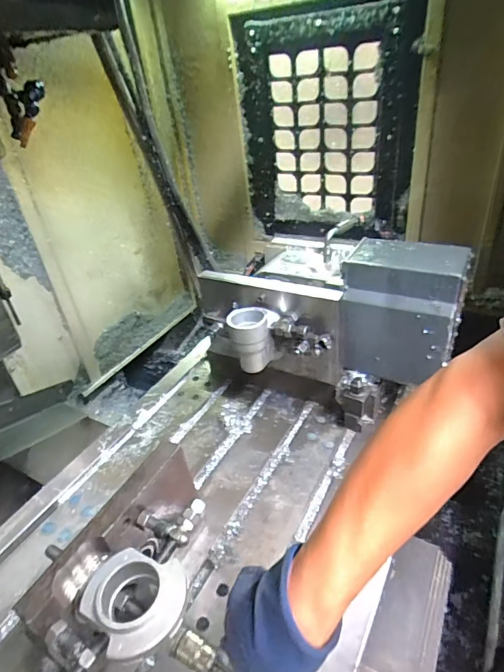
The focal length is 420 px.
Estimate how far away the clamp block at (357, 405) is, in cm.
86.4
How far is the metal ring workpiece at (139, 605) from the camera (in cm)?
45.5
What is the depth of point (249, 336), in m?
0.767
